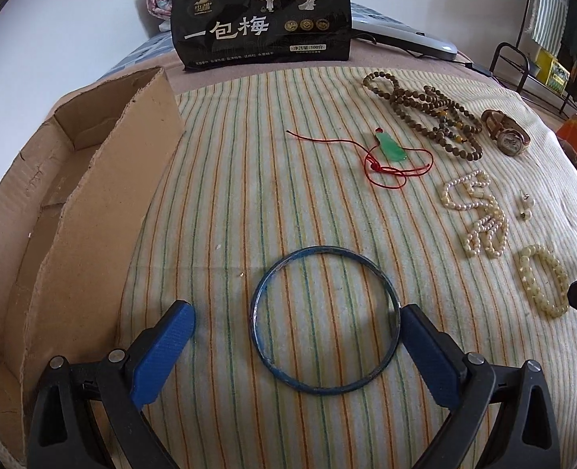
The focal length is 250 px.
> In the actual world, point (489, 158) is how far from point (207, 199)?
0.229 m.
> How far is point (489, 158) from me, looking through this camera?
0.155 m.
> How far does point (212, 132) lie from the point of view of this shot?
0.177 m.
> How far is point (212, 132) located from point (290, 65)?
0.160 m.
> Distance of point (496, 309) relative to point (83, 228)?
0.206 m.
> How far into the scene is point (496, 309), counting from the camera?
0.095 m.
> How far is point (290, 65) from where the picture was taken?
0.251 m.
